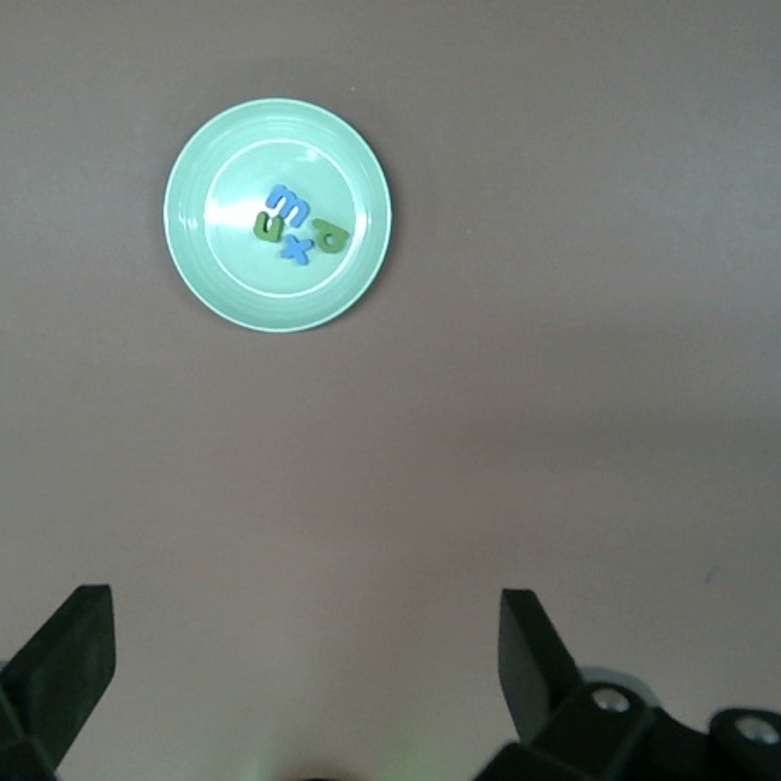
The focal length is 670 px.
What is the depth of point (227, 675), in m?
0.688
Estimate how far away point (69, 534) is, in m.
0.669
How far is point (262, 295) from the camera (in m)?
0.612
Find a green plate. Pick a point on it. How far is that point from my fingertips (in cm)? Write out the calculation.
Where the fingertips would meet: pixel (305, 627), depth ≈ 16.4 cm
Green plate: pixel (279, 205), depth ≈ 59.7 cm
Forward = object depth − fingertip depth = 59.7 − 16.4 = 43.3 cm
Right of the fingertips ≈ -5.1 cm
Down from the fingertips ≈ -21.4 cm
Straight-line distance = √(forward² + right² + down²) = √(43.3² + (-5.1)² + (-21.4)²) = 48.6 cm
